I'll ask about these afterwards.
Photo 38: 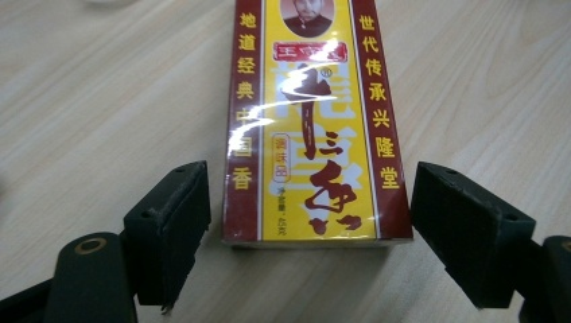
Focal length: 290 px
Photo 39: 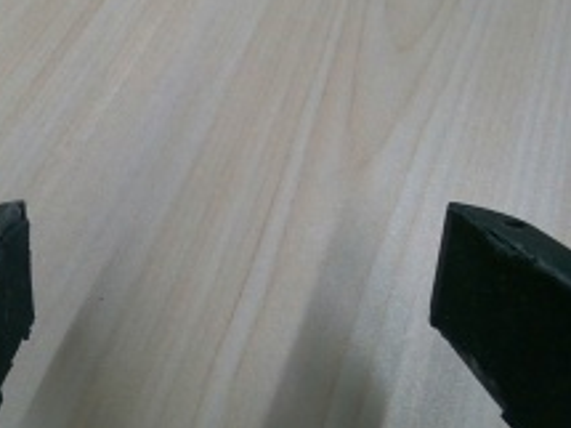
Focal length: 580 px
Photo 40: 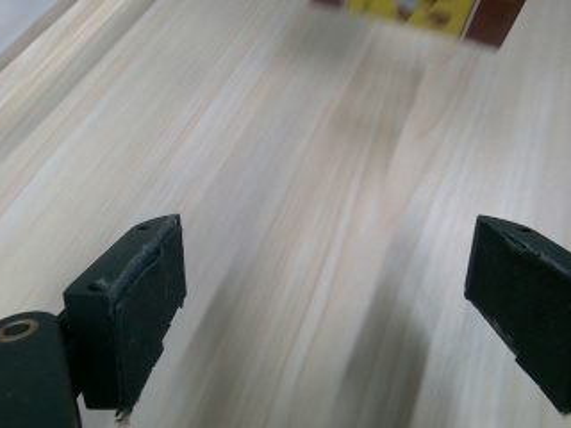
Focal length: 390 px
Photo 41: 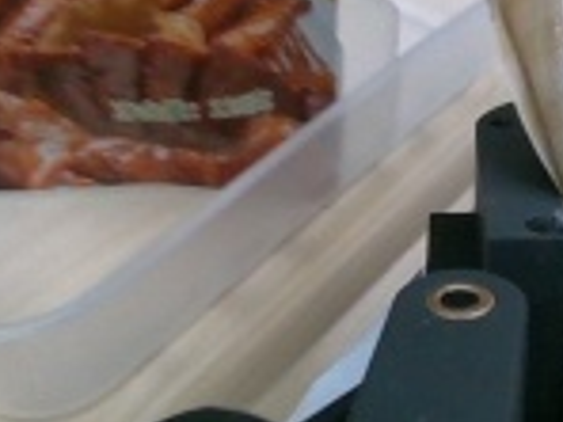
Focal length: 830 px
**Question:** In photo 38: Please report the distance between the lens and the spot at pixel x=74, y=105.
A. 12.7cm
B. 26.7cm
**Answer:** A

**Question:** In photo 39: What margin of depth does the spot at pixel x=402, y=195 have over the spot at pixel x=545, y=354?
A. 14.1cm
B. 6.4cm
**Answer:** B

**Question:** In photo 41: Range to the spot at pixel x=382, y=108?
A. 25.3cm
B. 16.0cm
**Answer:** A

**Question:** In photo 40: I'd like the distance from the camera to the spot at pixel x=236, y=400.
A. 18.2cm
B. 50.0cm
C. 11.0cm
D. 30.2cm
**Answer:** C

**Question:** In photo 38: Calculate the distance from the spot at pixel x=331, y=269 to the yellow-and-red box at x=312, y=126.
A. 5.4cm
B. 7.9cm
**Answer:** A

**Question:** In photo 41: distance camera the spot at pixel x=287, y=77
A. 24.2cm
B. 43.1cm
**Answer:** A

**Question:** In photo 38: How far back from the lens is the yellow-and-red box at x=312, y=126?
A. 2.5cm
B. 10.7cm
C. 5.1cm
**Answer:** B

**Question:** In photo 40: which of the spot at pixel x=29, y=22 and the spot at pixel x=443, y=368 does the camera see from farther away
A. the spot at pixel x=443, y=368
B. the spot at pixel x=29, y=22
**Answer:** B

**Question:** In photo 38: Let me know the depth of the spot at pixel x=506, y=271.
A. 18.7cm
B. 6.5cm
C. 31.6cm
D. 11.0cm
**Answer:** B

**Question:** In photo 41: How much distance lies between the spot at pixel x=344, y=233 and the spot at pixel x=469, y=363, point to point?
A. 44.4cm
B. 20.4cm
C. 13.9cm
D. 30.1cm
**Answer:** B

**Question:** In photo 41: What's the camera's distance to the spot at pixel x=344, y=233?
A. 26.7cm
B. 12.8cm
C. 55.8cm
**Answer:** A

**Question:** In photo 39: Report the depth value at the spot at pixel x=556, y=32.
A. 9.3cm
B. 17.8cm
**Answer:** B

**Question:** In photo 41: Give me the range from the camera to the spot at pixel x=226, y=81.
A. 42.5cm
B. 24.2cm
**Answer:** B

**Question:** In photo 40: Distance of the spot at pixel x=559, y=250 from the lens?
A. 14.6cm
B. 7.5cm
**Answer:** B

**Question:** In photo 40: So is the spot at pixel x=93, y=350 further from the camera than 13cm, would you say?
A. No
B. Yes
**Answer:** A

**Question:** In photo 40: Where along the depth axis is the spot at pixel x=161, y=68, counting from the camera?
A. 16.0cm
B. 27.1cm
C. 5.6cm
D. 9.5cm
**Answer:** A

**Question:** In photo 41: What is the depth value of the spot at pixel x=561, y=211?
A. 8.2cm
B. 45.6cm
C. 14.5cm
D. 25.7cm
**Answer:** A

